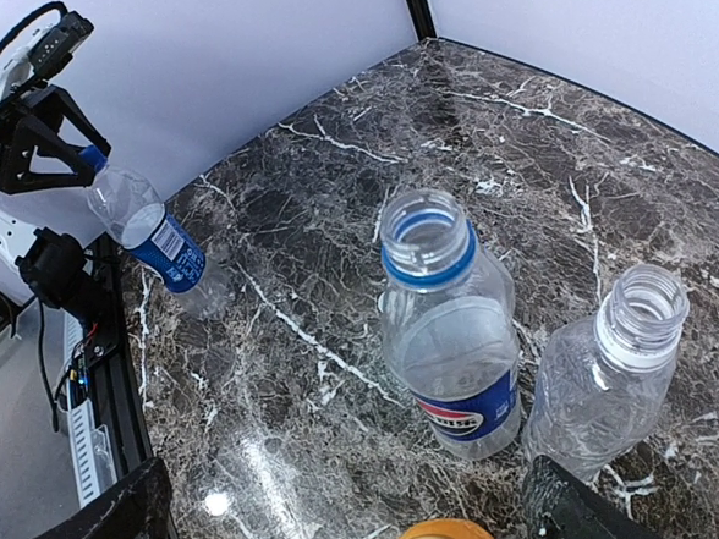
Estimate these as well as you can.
<question>From the camera, how far is the spot at pixel (314,309)? Answer in centimetres.</question>
<answer>41.8 centimetres.</answer>
<question>From the camera, how far is the spot at pixel (549,389)? Answer in centimetres.</question>
<answer>15.9 centimetres.</answer>
<question>From the camera, how far is the unlabelled bottle @ (626,359)? Answer in centimetres.</question>
<answer>11.6 centimetres.</answer>
<question>From the camera, how far is the spot at pixel (413,122)? Answer in centimetres.</question>
<answer>56.2 centimetres.</answer>
<question>From the camera, how far is the spot at pixel (43,509)? Answer in centimetres.</question>
<answer>35.6 centimetres.</answer>
<question>From the camera, how far is the spot at pixel (423,505)? Answer in centimetres.</question>
<answer>27.5 centimetres.</answer>
<question>Depth reading at the spot at pixel (623,325)? Answer in centimetres.</question>
<answer>12.0 centimetres.</answer>
